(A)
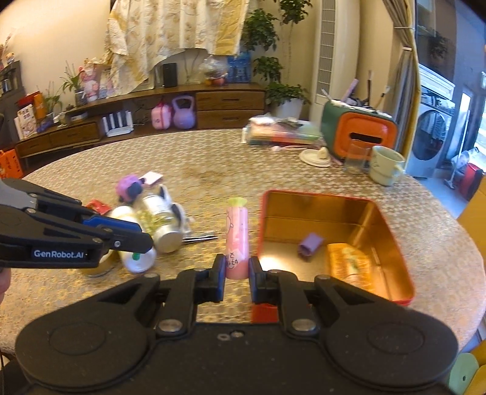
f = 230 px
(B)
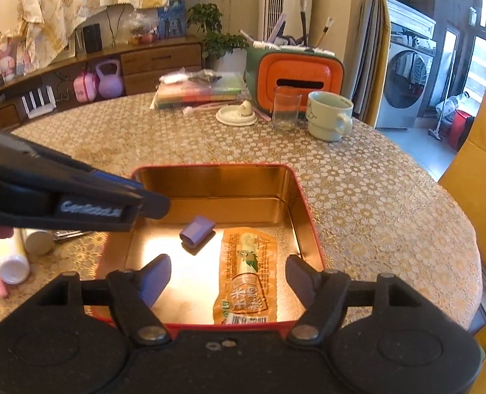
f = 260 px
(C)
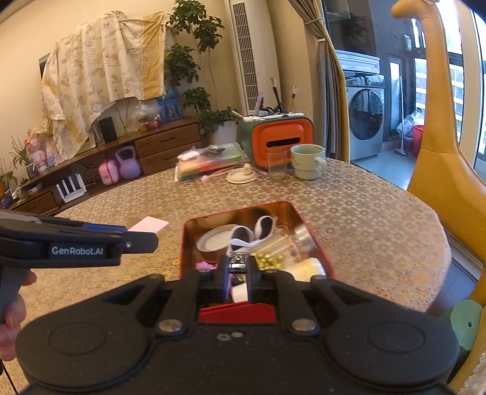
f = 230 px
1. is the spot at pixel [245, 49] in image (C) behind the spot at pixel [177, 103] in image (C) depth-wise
Nope.
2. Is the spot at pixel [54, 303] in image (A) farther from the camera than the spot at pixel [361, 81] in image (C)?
Nope.
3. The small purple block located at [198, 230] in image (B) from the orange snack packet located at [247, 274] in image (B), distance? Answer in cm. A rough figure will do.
8cm.
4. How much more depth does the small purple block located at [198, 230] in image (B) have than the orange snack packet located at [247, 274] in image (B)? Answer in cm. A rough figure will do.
5cm.
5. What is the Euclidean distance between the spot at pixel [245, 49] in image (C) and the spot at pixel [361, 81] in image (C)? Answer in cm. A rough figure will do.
101cm.
